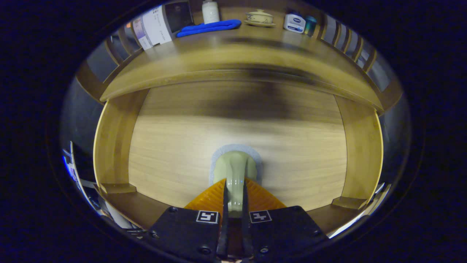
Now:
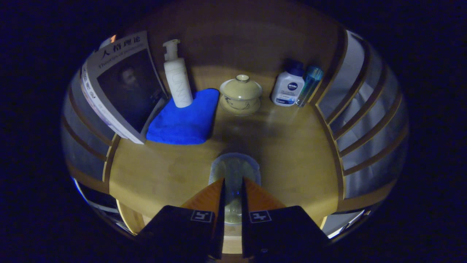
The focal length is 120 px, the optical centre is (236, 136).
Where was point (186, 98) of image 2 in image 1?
[216, 19]
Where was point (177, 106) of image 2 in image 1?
[207, 23]
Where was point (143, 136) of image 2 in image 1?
[174, 35]
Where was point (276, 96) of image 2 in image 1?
[287, 24]
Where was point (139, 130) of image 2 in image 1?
[172, 32]
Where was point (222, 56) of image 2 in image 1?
out of view
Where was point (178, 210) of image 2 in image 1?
on the gripper
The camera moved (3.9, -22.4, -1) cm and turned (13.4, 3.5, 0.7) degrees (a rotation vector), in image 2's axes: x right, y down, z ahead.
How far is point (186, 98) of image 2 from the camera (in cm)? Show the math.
Same point in image 1: (216, 19)
Lens distortion: too large to triangulate
Depth by eye: about 23.7 cm
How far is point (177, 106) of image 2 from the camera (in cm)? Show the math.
Same point in image 1: (207, 23)
Lens distortion: too large to triangulate
Depth by eye: about 24.4 cm
